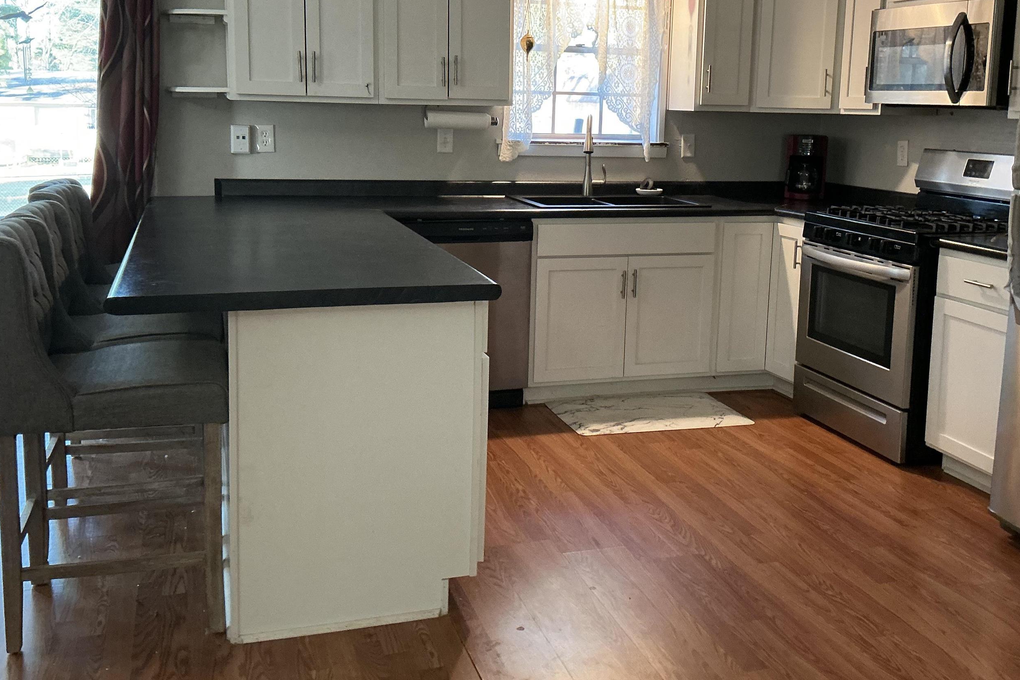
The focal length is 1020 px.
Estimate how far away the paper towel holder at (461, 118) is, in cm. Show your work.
Edge pixels: (424, 118), (499, 122)
Real size ≈ 35.2 cm
Size in the image = √((499 − 424)² + (122 − 118)²) = 75 px
Distance = focal length × real size ÷ size in the image = 1020 × 35.2 ÷ 75 = 478.7 cm
